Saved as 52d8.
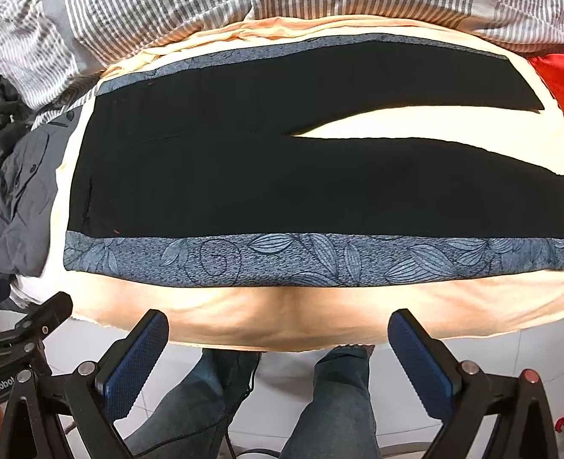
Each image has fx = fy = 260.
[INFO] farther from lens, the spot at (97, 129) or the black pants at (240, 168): The spot at (97, 129)
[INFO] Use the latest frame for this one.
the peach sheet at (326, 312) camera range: 25.6 centimetres
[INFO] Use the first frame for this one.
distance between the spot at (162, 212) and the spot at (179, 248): 5.2 centimetres
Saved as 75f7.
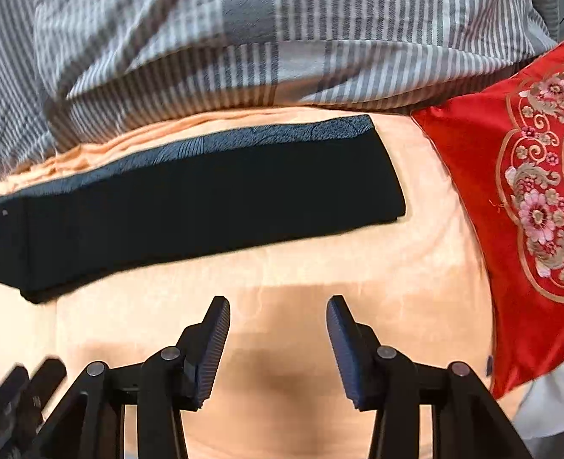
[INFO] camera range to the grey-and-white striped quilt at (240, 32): 22.7 centimetres
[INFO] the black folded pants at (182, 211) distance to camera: 29.3 centimetres
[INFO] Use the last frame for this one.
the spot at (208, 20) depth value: 20.6 centimetres
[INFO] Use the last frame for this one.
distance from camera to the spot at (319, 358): 23.4 centimetres
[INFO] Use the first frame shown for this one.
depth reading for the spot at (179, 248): 28.2 centimetres
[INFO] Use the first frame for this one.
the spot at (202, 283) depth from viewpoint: 27.5 centimetres
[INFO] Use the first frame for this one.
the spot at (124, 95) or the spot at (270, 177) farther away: The spot at (124, 95)
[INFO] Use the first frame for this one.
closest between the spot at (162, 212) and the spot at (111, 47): The spot at (162, 212)
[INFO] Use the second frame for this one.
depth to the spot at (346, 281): 26.5 centimetres
